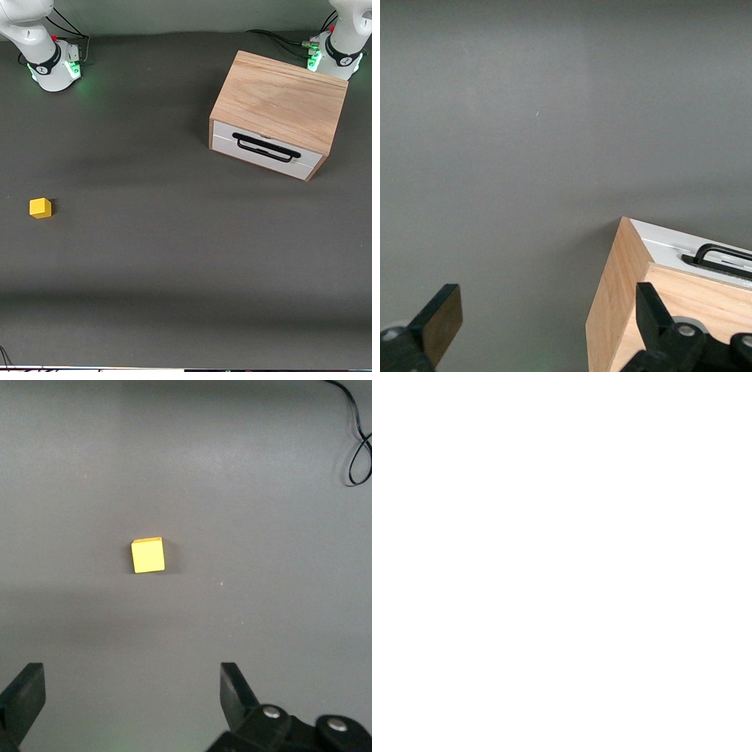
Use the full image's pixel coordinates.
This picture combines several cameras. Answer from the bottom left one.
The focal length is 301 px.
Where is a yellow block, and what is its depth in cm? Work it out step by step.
Pixel: (149, 555)
Edges: (146, 538), (149, 571)
Span in pixels = √((149 − 146)² + (571 − 538)²) = 33 px
Physical span ≈ 5.7 cm
Depth = focal length × physical span ÷ span in pixels = 301 × 5.7 ÷ 33 = 52.0 cm
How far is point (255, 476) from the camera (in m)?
0.511
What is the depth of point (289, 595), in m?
0.551
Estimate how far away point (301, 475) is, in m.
0.508
